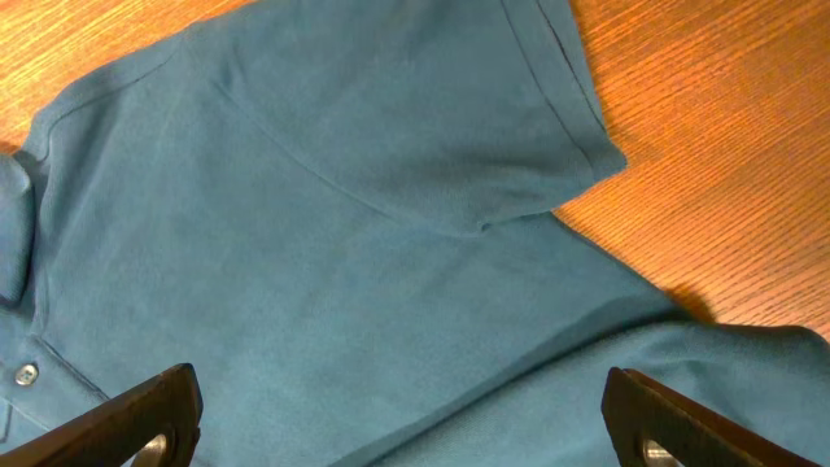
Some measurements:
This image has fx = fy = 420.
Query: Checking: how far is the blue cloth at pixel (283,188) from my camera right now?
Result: I'd estimate 249 millimetres.
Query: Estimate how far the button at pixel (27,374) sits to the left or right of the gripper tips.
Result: Maybe 236 millimetres to the left.
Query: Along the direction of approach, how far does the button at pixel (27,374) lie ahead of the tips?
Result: That'd be 124 millimetres.
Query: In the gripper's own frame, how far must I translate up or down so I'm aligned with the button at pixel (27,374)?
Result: You'd move 115 millimetres down.
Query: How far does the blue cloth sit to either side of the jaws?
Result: Just about 77 millimetres to the left.
